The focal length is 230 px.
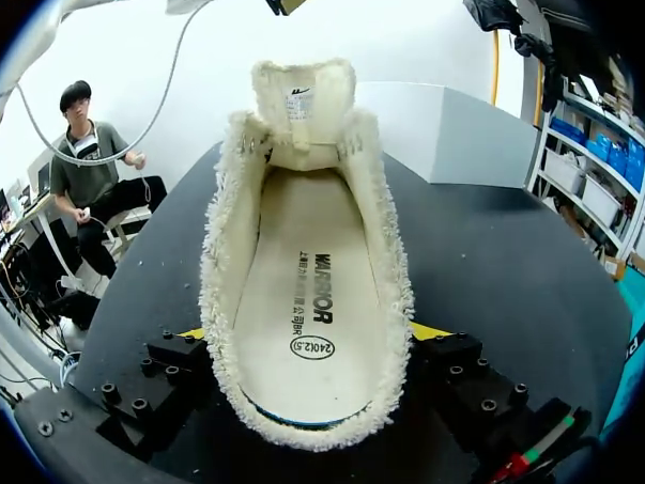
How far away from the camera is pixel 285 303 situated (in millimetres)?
98

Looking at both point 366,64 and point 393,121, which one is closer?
point 393,121

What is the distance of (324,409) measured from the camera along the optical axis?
0.063m

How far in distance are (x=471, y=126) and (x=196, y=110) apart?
153.4 centimetres

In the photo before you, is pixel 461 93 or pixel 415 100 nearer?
pixel 461 93

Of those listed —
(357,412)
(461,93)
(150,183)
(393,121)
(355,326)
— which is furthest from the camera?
(150,183)

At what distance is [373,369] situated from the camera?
0.075 m

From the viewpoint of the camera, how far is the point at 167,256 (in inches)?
6.38

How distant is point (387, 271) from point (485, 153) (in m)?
0.335

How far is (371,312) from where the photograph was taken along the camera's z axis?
0.096m

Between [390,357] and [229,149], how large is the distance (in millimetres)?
101

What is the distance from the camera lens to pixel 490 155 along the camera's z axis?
271 millimetres

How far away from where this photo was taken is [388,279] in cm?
8.0

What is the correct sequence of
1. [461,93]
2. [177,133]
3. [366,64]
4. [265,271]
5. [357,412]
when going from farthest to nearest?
[177,133] > [366,64] > [461,93] > [265,271] > [357,412]

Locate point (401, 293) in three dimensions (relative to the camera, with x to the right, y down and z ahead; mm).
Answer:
(28, 18, 76)

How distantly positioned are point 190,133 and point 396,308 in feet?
5.398

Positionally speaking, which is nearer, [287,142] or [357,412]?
[357,412]

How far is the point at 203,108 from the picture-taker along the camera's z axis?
113.4cm

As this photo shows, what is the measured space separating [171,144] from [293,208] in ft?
5.354

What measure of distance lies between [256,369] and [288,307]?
3.2 cm

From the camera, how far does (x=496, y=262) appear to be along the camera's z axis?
0.159m

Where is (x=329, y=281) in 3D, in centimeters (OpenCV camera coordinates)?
(0.4, 1.9, 11.0)

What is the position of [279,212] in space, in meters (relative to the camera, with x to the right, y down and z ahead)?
(-0.028, -0.020, 0.146)
